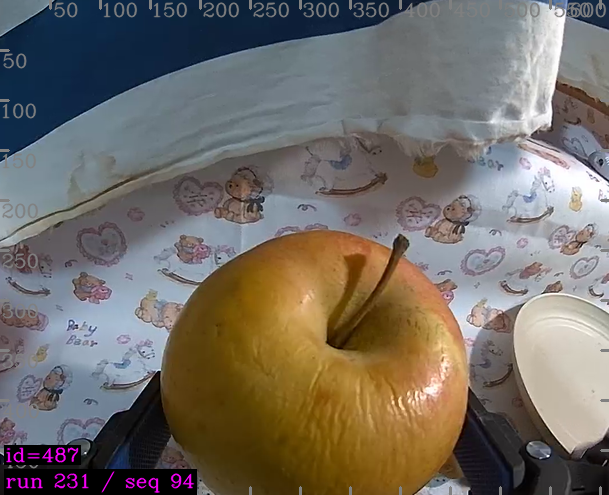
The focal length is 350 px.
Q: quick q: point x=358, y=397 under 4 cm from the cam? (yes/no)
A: No.
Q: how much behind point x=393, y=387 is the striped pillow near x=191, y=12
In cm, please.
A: 4.0 cm.
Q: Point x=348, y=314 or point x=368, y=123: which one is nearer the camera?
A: Point x=348, y=314.
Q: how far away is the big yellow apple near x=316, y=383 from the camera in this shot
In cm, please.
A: 6.5 cm.
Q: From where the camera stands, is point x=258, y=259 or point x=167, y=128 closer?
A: Point x=258, y=259.
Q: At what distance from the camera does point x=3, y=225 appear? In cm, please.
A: 12.3 cm.
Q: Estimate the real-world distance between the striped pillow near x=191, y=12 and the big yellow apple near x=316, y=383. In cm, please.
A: 13.3 cm.
